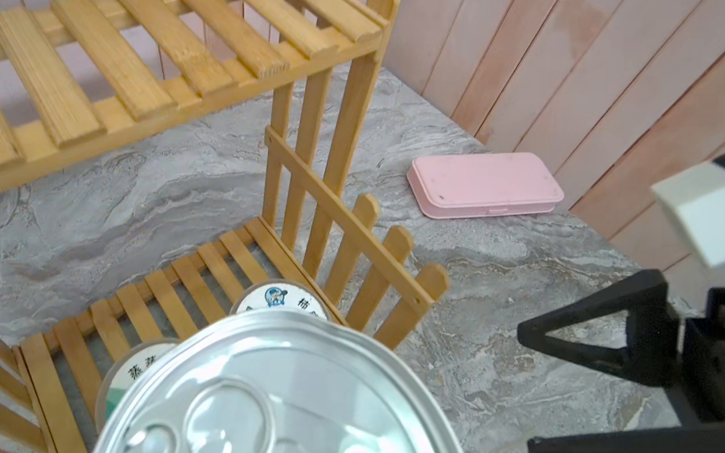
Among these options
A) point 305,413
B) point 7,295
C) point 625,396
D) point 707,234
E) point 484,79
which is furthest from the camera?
point 484,79

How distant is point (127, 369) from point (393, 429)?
9.28 inches

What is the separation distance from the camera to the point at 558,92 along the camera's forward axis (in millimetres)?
632

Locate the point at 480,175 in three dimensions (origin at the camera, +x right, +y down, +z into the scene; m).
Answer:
(0.151, -0.062, 0.579)

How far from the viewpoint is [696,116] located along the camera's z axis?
54.8cm

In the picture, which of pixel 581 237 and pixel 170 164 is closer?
pixel 170 164

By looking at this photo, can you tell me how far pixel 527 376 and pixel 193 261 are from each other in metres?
0.374

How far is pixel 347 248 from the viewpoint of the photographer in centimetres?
34.6

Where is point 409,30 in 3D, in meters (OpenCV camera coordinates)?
(0.073, -0.322, 0.738)

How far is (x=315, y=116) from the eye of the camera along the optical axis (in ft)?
1.011

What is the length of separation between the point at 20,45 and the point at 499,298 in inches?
19.39

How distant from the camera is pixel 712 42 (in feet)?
1.698

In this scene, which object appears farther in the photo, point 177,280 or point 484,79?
point 484,79

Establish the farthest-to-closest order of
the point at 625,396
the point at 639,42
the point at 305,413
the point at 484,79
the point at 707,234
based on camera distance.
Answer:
1. the point at 484,79
2. the point at 639,42
3. the point at 625,396
4. the point at 707,234
5. the point at 305,413

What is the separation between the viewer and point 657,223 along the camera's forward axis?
614 mm

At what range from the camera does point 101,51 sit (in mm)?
161

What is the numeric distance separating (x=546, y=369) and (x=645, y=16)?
0.398 meters

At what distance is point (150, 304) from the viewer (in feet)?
1.211

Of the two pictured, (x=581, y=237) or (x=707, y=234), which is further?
(x=581, y=237)

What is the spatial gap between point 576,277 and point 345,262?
1.113 ft

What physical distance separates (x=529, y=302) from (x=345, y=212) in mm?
297

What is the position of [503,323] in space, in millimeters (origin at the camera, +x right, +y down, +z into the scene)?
(154, 105, 485)

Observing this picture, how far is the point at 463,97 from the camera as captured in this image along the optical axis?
0.725 metres
